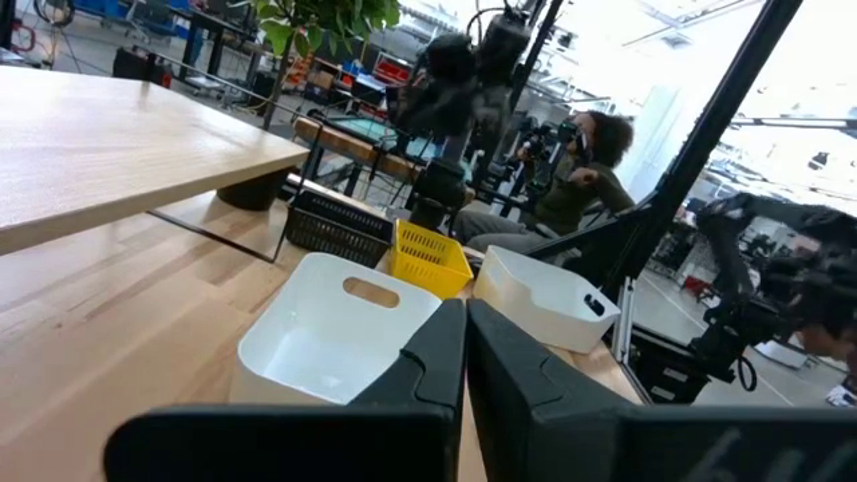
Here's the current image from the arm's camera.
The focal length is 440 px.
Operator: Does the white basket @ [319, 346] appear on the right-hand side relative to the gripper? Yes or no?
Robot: no
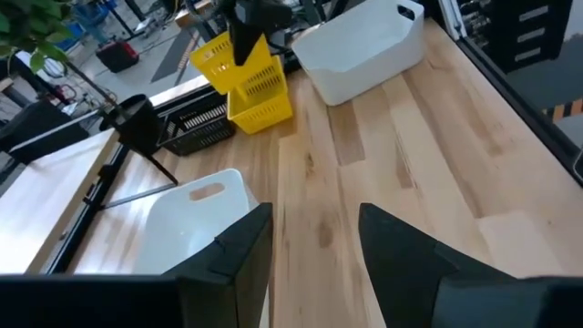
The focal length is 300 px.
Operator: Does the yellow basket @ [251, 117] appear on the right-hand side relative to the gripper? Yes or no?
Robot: no
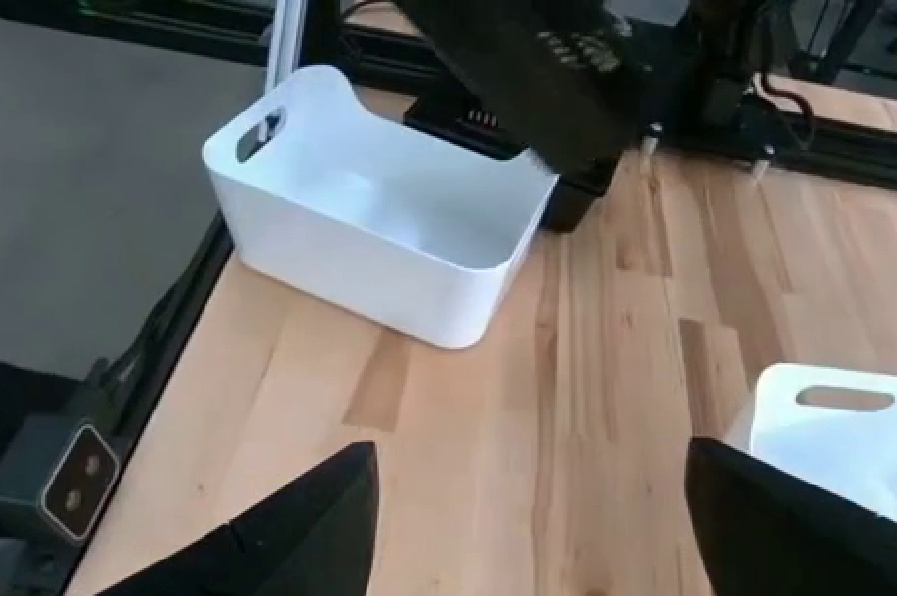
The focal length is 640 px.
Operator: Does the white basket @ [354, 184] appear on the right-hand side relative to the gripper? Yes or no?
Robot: no
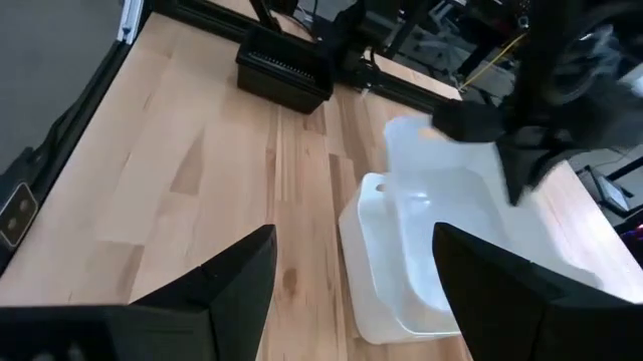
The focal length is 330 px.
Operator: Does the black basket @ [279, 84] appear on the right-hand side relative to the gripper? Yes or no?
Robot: no
